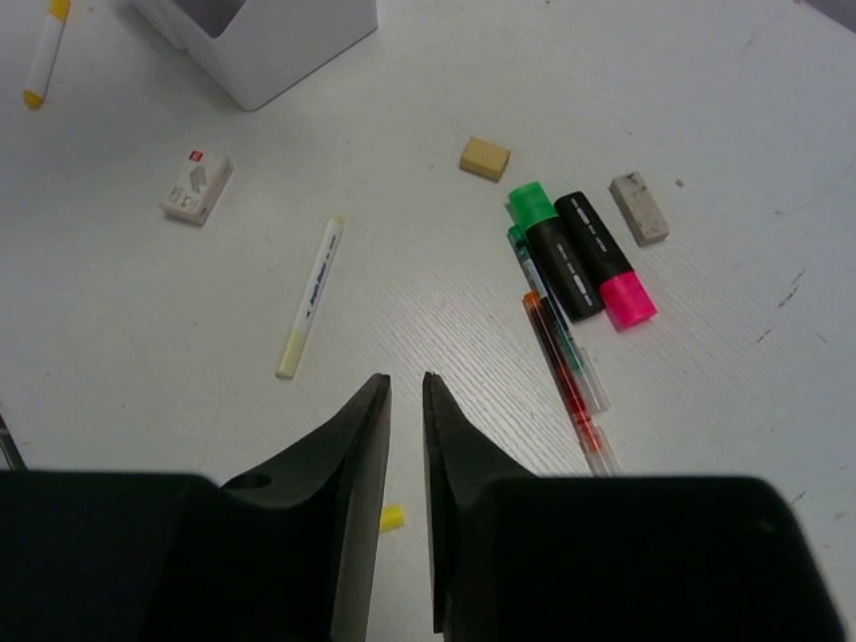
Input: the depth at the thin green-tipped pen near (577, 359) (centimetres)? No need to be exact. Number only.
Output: 34
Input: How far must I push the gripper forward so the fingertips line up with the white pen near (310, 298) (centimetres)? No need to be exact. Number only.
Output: 16
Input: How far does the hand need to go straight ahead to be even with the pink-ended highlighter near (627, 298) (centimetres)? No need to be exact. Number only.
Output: 15
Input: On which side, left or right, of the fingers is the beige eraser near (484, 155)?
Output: right
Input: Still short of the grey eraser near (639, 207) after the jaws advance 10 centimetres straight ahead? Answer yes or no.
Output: yes
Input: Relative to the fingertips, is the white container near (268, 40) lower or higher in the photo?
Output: higher
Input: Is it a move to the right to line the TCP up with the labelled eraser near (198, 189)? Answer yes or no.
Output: no
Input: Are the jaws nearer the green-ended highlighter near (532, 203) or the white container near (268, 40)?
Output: green-ended highlighter
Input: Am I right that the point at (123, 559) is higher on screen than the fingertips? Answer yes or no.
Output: no
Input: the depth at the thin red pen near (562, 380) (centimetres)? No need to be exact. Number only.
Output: 34
